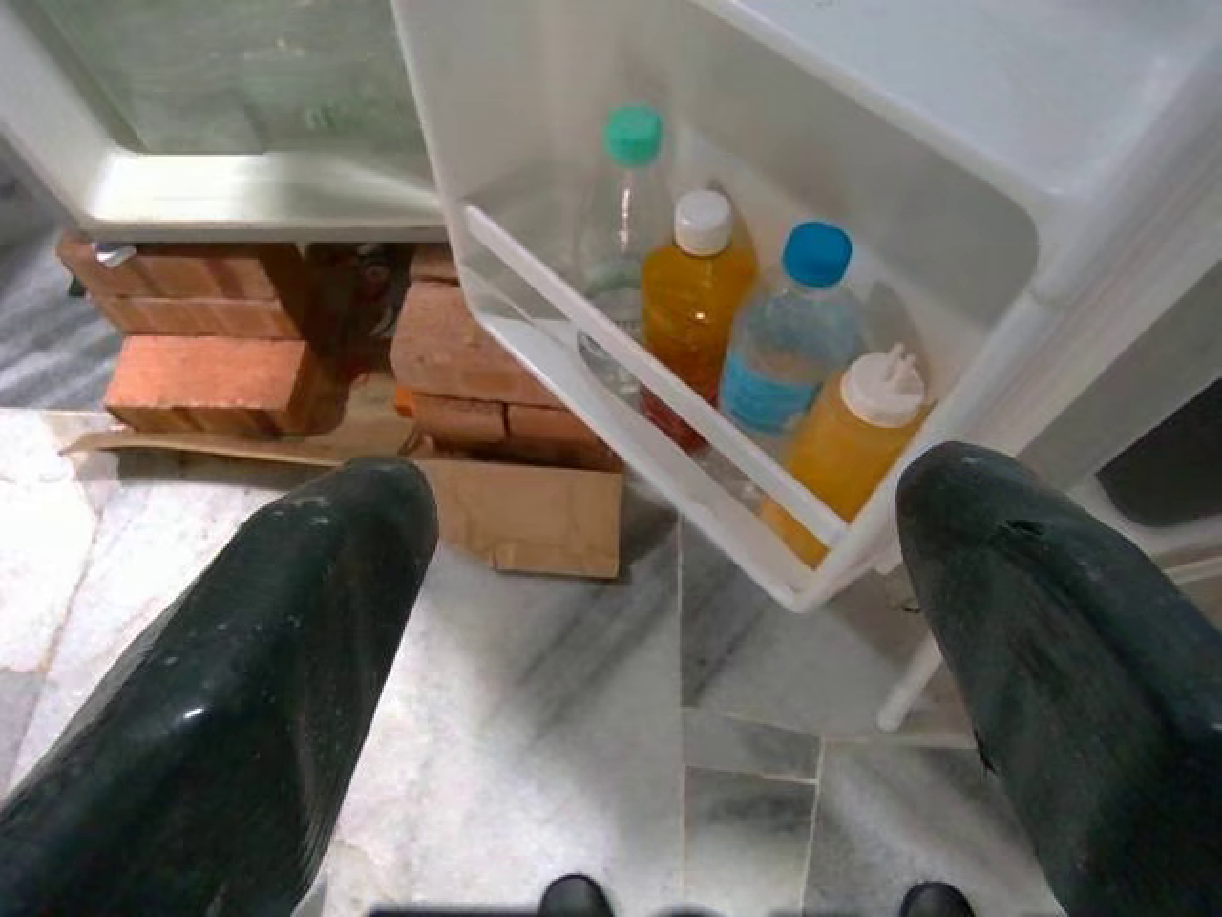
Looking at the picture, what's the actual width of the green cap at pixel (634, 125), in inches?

1.2 in

